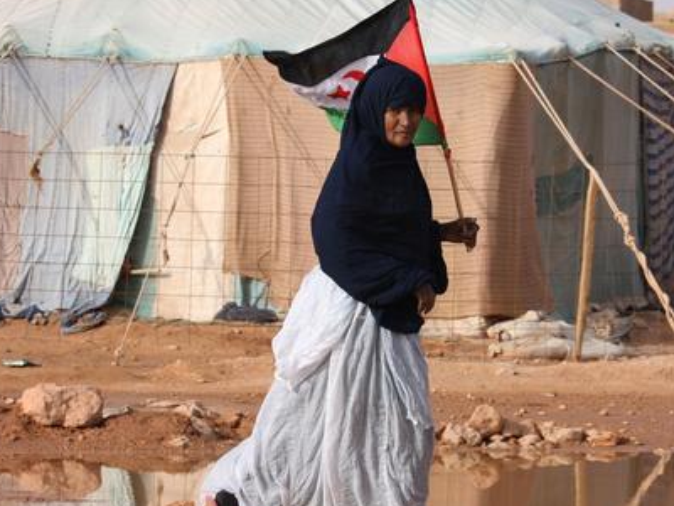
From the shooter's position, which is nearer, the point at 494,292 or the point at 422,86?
the point at 422,86

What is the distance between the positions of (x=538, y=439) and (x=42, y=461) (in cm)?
243

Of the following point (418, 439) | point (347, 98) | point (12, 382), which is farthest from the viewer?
point (12, 382)

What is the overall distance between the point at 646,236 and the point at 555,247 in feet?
5.17

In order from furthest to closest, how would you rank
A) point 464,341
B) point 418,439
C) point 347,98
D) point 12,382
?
point 464,341 > point 12,382 > point 347,98 > point 418,439

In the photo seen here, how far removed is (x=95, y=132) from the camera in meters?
21.2

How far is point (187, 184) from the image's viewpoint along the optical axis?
20.8 m

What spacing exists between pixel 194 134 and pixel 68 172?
3.32ft

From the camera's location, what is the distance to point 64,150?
21.2 metres

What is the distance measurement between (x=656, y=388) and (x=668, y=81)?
6.99 meters

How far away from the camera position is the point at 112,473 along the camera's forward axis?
42.1 ft

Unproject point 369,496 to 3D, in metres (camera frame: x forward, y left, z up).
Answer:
(8.78, -0.09, -0.69)

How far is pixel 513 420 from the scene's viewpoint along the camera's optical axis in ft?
47.7

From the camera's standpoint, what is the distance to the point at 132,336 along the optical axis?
20.0 meters

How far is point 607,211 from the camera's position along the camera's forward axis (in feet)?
71.5

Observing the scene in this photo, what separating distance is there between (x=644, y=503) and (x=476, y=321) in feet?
25.1

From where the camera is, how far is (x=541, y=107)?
67.7 feet

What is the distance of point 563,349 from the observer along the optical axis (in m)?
18.5

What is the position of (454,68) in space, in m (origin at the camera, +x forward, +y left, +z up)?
(20.35, -0.77, 1.22)

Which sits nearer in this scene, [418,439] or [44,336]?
[418,439]

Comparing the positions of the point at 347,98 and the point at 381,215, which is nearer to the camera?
the point at 381,215

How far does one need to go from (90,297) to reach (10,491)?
29.1 feet

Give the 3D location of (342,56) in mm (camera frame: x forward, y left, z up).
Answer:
(10719, -21, 682)
